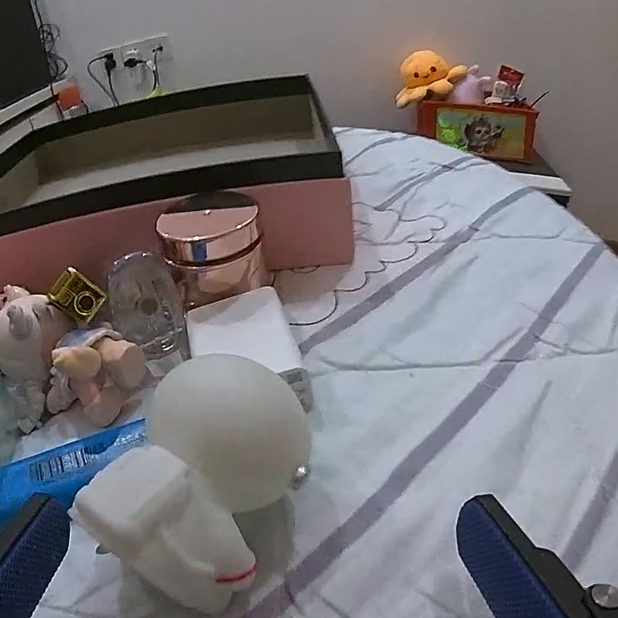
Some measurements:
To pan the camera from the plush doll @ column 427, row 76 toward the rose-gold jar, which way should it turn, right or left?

left

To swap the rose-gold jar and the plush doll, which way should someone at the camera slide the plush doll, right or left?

left

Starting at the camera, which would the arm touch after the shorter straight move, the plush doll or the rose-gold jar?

the rose-gold jar

